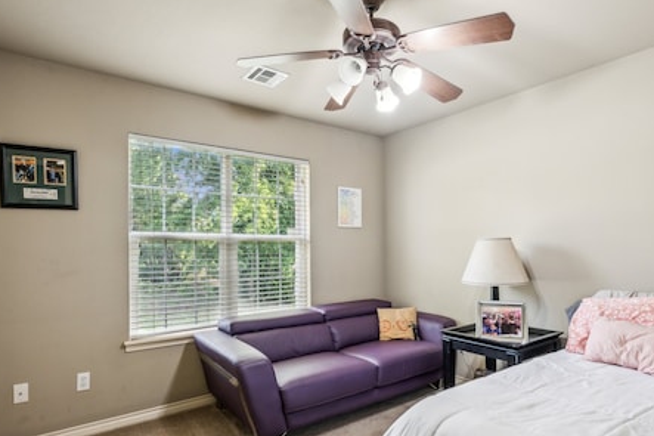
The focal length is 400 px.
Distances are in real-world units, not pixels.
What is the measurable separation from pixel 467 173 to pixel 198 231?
2434 mm

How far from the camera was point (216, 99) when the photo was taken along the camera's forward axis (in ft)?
11.8

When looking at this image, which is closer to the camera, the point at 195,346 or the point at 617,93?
the point at 617,93

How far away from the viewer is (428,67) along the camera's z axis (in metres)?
2.87

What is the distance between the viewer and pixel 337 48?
2698mm

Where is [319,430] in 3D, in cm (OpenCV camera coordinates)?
(-5, 151, 276)

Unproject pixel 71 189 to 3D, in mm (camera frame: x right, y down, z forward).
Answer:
(-1749, -177, 2965)

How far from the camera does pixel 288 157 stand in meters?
3.96

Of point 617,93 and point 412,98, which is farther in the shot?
point 412,98

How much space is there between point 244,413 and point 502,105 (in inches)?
123

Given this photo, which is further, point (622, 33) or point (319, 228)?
point (319, 228)

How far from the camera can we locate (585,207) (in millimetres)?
2819

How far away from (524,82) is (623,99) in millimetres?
696

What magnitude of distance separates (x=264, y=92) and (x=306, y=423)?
2529 millimetres

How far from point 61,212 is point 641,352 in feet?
11.9

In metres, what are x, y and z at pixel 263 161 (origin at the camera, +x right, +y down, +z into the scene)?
(-0.57, -0.50, 3.87)

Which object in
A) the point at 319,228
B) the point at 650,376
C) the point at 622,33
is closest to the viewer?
the point at 650,376

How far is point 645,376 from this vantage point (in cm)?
176

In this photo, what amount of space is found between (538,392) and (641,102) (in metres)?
2.12

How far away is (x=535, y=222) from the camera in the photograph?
3129mm

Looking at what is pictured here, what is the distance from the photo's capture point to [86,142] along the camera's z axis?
3061 mm

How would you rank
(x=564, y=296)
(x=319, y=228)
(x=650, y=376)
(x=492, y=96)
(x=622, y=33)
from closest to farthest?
(x=650, y=376)
(x=622, y=33)
(x=564, y=296)
(x=492, y=96)
(x=319, y=228)

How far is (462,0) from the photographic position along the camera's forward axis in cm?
216
